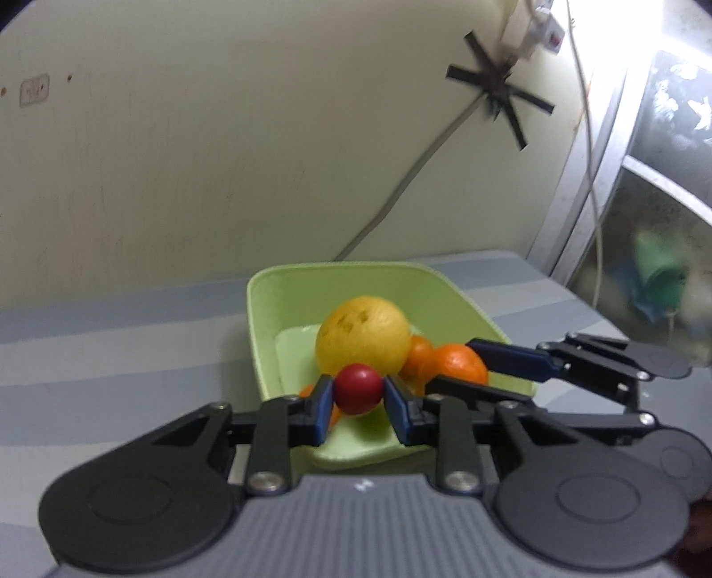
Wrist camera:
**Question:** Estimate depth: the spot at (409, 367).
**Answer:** 22.5 centimeters

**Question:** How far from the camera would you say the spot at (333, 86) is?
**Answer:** 26.1 centimeters

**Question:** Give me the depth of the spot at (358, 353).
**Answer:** 19.7 centimeters

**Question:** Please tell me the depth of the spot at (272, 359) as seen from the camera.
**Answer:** 21.8 centimeters

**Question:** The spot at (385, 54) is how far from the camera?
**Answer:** 25.8 centimeters

